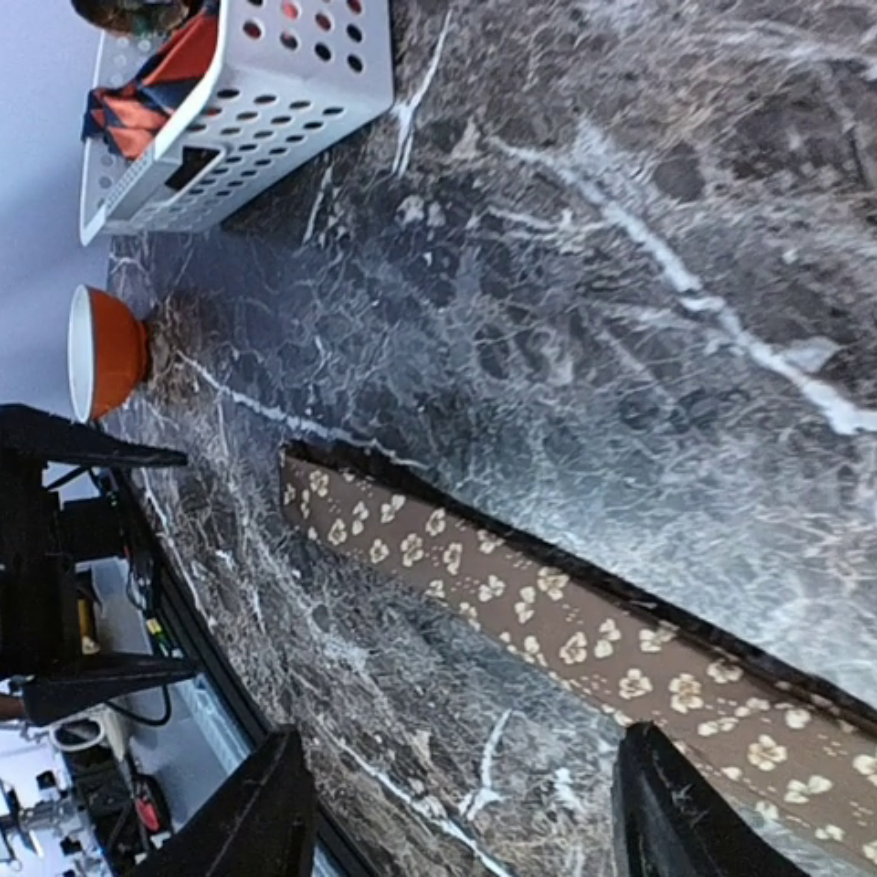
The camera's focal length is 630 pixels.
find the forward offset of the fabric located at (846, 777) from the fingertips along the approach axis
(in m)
Approximately 0.011 m.
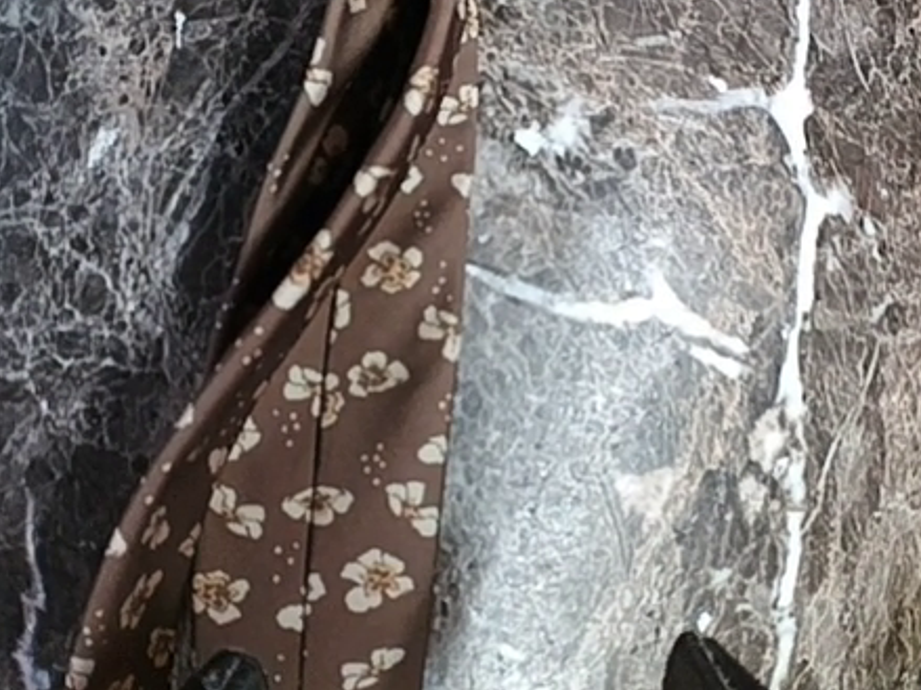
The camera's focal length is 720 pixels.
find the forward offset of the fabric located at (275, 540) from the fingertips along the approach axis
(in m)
Approximately 0.035 m.
